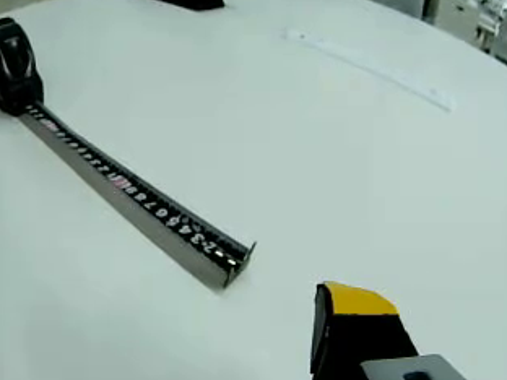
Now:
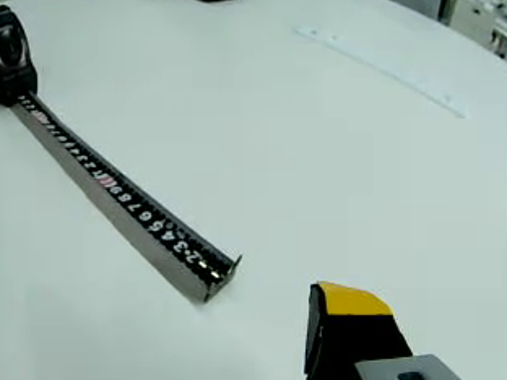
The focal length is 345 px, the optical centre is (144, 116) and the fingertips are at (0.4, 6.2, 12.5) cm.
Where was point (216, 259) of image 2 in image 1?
[232, 248]
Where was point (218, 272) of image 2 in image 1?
[235, 259]
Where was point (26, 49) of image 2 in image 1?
[32, 60]
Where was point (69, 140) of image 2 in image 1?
[80, 146]
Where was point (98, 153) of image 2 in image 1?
[110, 157]
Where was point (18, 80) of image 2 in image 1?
[24, 90]
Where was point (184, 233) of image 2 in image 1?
[199, 226]
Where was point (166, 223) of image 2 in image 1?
[182, 218]
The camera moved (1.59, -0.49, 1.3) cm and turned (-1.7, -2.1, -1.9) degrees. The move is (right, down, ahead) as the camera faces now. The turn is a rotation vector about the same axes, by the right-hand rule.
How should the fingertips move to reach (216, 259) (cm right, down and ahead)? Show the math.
Same point in image 1: (232, 248)
Lens distortion: too large to triangulate
Depth by eye ≈ 17.0 cm
Right of the camera ≈ 3.8 cm
Down from the camera ≈ 7.6 cm
Offset = (right, down, depth) - fingertips = (3.8, 7.6, 17.0) - (0.4, 6.2, 12.5) = (3.4, 1.4, 4.5) cm
Between the fingers? no
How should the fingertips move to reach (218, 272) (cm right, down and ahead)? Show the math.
Same point in image 1: (235, 259)
Lens distortion: noticeable, but triangulation still works here
With the camera's turn undone = (235, 259) rotated by (1.7, 2.1, 1.9) degrees = (243, 252)
Disparity in x = 243 - 218 = 25 px
Pixels from centre = 243 - 144 = 99 px
Depth = (focal length × move right - pixels from centre × move ahead) / disparity = (345 × 1.59 - 99 × 1.3) / 25 = (548.55 - 128.7) / 25 = 419.85 / 25 = 16.8 cm
Right of the camera ≈ 4.0 cm
Down from the camera ≈ 8.3 cm
Offset = (right, down, depth) - fingertips = (4.0, 8.3, 16.8) - (0.4, 6.2, 12.5) = (3.6, 2.1, 4.3) cm
Between the fingers? no
